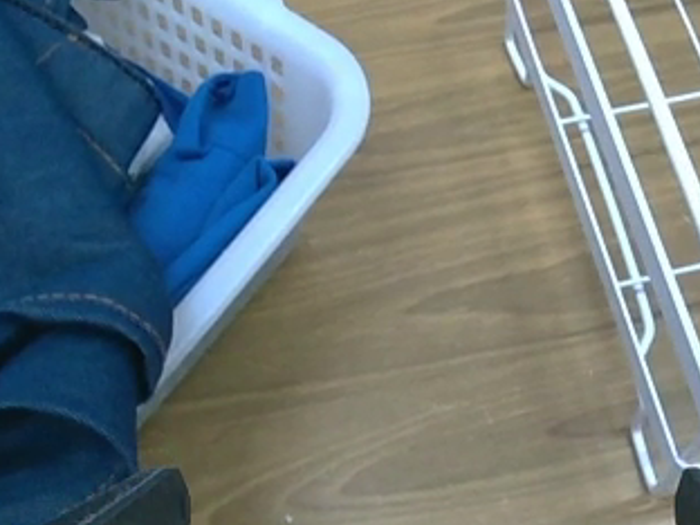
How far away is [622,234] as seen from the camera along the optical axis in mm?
419

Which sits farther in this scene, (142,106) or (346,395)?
(346,395)

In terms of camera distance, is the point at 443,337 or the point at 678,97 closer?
the point at 443,337

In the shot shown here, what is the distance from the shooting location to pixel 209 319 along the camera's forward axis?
0.993 ft

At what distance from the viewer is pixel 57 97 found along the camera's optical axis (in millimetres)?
338

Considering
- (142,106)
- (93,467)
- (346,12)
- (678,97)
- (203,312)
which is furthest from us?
(346,12)

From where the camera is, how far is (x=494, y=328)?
15.98 inches

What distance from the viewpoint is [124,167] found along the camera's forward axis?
349 millimetres

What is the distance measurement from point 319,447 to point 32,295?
16.2cm

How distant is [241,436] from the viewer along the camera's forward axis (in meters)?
0.39

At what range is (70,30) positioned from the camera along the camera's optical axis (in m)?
0.36

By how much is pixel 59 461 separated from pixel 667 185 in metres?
0.32

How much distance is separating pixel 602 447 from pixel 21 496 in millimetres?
237

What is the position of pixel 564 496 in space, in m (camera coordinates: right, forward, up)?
(0.093, 0.366, -0.101)

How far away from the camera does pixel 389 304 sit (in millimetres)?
417

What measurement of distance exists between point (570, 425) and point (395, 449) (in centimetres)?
7.9

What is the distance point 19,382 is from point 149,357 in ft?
0.12

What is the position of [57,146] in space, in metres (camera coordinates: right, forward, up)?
(-0.096, 0.314, 0.037)

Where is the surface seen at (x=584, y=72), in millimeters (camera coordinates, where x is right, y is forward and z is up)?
(90, 338, 72)

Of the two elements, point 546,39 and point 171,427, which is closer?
point 171,427

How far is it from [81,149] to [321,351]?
14.1 cm

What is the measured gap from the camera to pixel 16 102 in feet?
1.06

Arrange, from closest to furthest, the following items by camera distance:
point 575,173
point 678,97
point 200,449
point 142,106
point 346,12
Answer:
point 142,106 < point 200,449 < point 575,173 < point 678,97 < point 346,12
